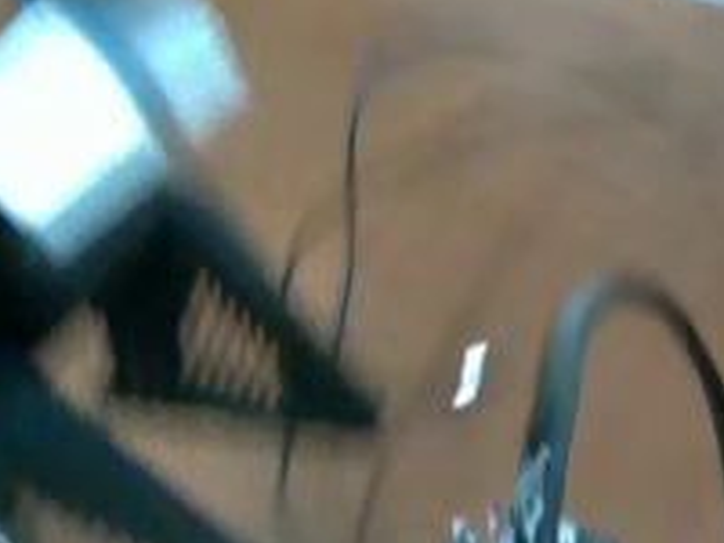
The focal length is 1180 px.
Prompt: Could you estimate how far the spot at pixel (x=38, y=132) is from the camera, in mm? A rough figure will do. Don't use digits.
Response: Two hundred twenty-eight millimetres.

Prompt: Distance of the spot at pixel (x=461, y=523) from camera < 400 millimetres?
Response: No.

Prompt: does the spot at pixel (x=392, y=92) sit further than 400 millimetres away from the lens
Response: Yes.

